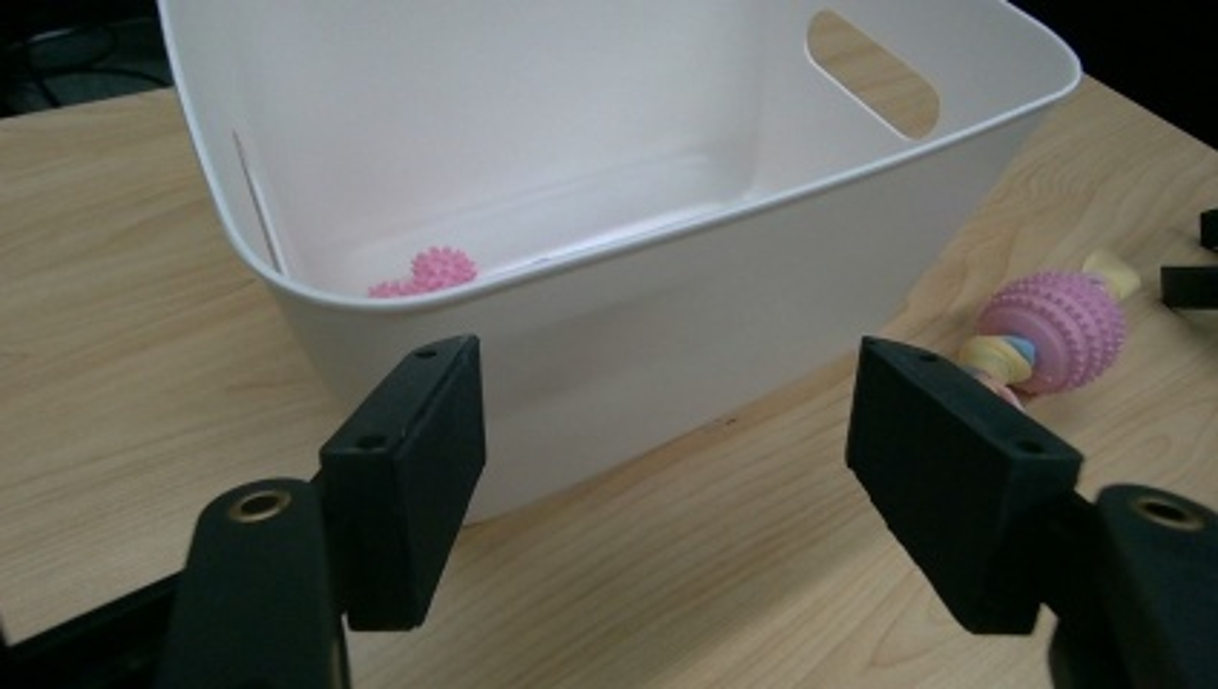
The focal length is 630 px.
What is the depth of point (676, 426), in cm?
25.3
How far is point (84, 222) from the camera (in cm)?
31.3
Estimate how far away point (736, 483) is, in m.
0.265
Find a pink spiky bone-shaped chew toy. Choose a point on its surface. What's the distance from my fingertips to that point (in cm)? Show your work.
Where the fingertips would meet: pixel (662, 386), depth: about 11.4 cm
Pink spiky bone-shaped chew toy: pixel (1047, 343), depth: about 27.1 cm
Forward = object depth - fingertip depth = 27.1 - 11.4 = 15.7 cm
Right of the fingertips: about 18.2 cm
Down from the fingertips: about -0.8 cm
Total distance = sqrt(forward^2 + right^2 + down^2) = sqrt(15.7^2 + 18.2^2 + (-0.8)^2) = 24.0 cm
